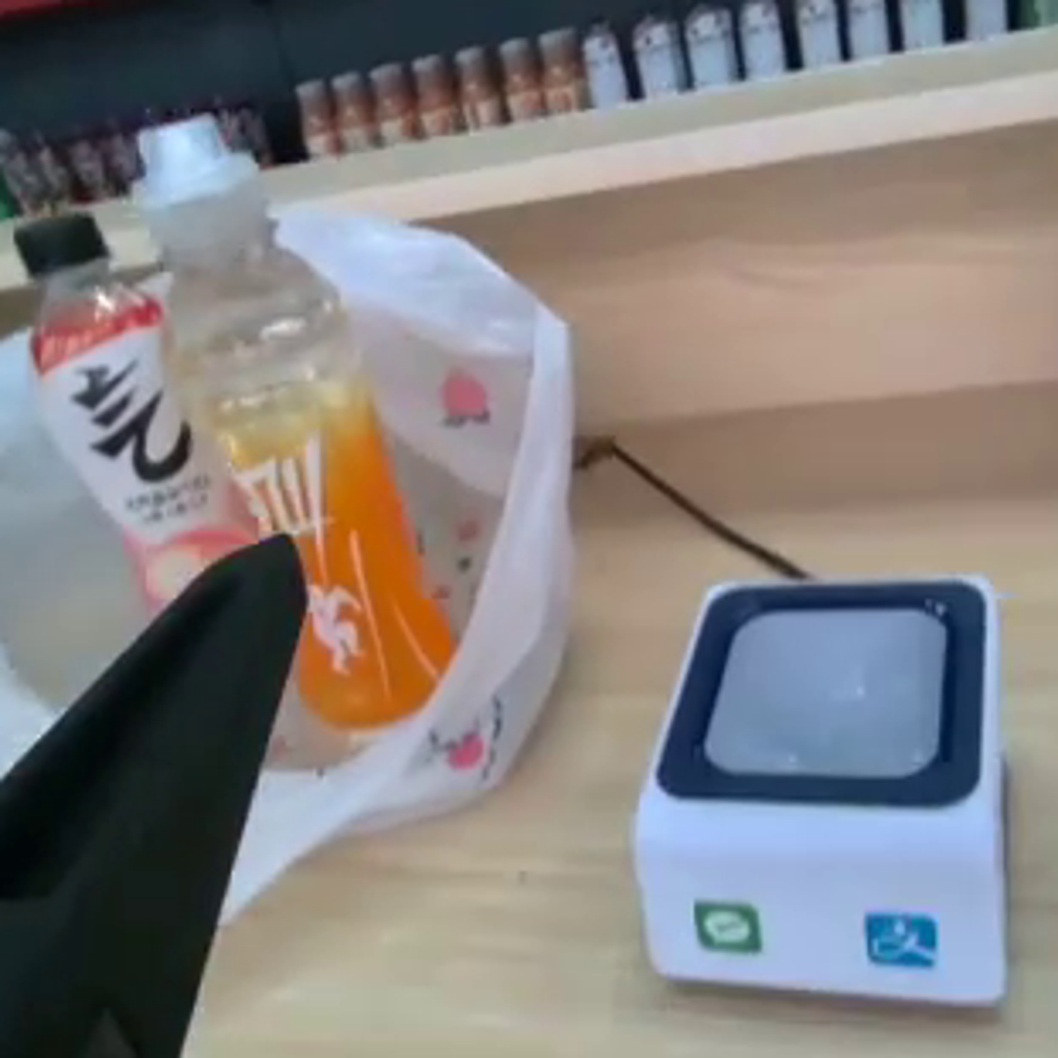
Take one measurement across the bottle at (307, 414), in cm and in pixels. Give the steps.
Physical size ≈ 5.0 cm
Opposite edges: (219, 446), (369, 392)
Size in the image = √((369 - 219)² + (446 - 392)²) = 159 px
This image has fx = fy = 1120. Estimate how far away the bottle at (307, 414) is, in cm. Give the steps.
Distance from the camera = focal length × physical size / size in the image = 1120 × 5.0 / 159 = 35.2 cm
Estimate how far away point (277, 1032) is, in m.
0.320
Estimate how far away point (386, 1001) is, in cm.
32.2
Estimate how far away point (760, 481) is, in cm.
54.0
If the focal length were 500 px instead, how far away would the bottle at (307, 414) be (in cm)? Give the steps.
Distance from the camera = focal length × physical size / size in the image = 500 × 5.0 / 159 = 15.7 cm
